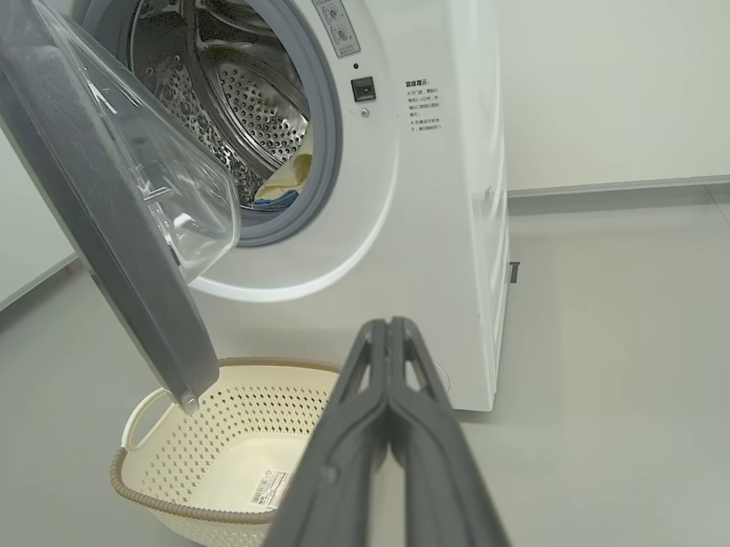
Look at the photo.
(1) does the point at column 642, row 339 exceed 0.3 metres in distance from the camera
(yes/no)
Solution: yes
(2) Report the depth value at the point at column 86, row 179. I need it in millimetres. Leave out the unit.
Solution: 238
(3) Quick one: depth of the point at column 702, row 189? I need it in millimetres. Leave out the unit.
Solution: 1071
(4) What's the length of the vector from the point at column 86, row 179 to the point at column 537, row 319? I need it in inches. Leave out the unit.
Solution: 29
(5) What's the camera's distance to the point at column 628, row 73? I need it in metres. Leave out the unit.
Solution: 0.90
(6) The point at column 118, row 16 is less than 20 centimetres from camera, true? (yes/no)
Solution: no
